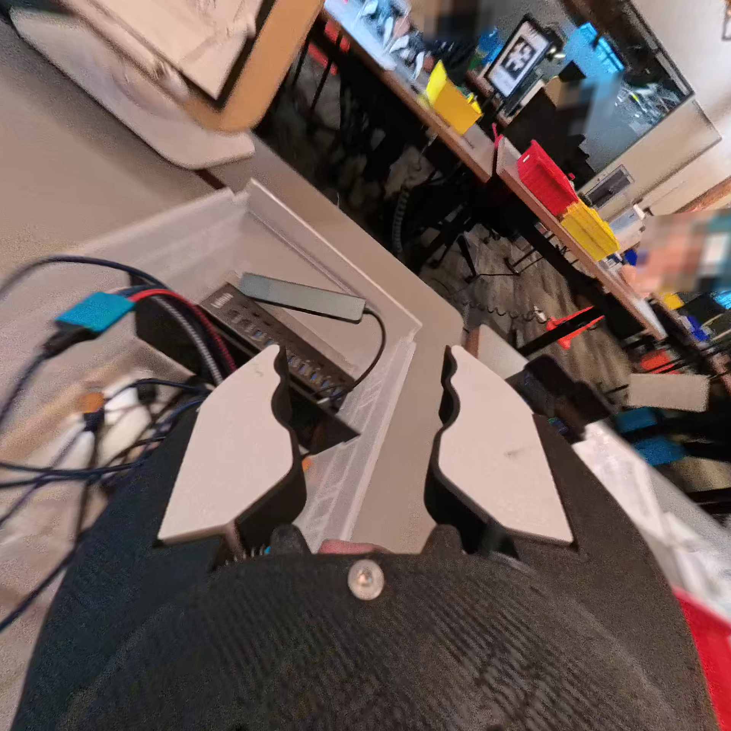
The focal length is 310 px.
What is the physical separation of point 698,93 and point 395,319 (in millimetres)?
7644

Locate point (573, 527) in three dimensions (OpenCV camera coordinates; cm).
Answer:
(4.2, 3.3, 6.1)

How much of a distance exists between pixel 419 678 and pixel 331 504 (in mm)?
176

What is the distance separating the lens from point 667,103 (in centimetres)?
474.8

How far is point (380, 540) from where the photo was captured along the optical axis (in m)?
0.292

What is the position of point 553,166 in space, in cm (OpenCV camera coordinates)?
(91.9, -97.5, 150.0)

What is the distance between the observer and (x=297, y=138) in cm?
197.2

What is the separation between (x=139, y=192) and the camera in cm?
32.8

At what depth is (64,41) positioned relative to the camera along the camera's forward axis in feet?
1.187

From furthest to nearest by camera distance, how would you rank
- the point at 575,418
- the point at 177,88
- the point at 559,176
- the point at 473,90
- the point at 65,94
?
the point at 473,90
the point at 559,176
the point at 575,418
the point at 65,94
the point at 177,88

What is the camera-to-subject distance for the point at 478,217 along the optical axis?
198.5 centimetres

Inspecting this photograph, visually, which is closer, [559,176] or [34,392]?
[34,392]

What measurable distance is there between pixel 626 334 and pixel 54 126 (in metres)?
5.275

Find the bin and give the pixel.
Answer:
(340, 253)

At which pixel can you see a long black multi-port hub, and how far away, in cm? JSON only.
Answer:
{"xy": [253, 320], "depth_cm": 30.1}

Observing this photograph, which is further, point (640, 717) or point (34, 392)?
point (34, 392)

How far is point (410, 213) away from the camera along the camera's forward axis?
6.150 feet

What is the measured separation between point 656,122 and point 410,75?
20.468 feet

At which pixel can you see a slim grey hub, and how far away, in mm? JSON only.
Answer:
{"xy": [300, 294], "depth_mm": 324}

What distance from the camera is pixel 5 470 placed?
0.599 ft

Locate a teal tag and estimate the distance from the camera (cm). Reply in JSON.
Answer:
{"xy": [94, 310], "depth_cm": 12.0}
